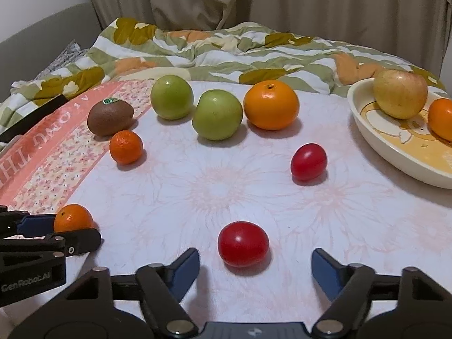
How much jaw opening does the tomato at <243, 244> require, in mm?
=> 33 millimetres.
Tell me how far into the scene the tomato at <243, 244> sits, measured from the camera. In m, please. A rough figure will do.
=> 0.16 metres.
